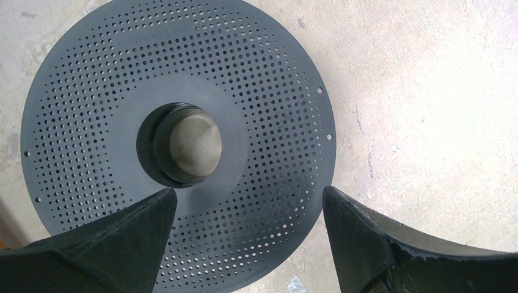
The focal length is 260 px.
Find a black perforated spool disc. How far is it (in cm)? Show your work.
Location: (184, 68)
Edges: (21, 146), (336, 146)
Size in the image = 336 − 21 = 315 px
Physical size ≈ 19.9 cm
Distance = focal length × physical size / size in the image = 260 × 19.9 / 315 = 16.4 cm
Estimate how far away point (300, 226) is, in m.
0.166
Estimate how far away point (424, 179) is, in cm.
23.4
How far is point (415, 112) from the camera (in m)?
0.232
